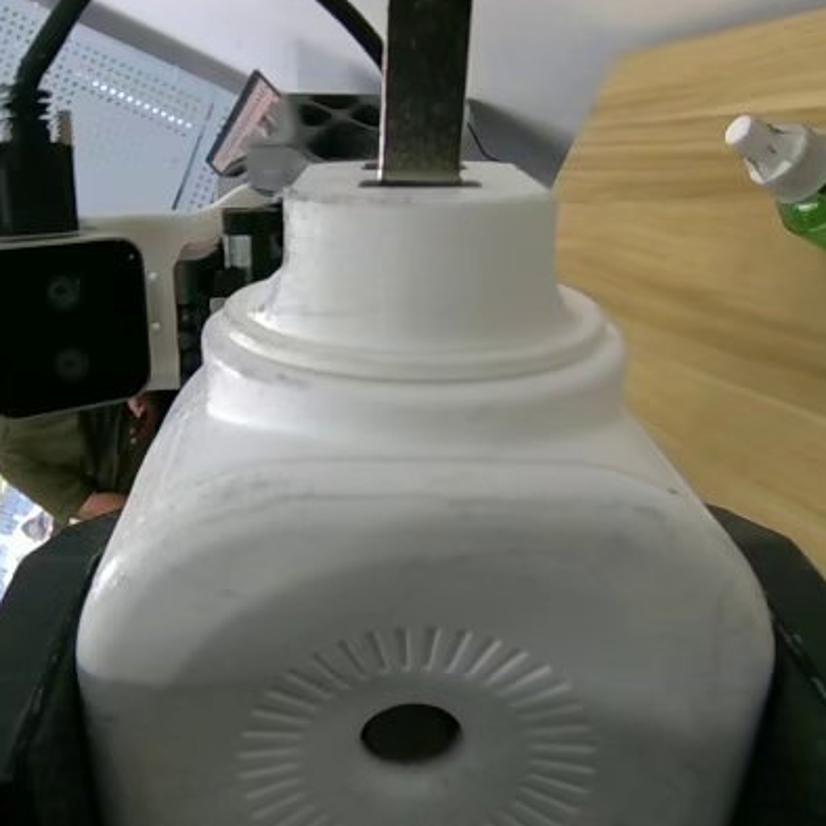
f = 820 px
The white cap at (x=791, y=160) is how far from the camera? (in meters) 0.328 meters
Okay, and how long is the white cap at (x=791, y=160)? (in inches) 1.8 inches
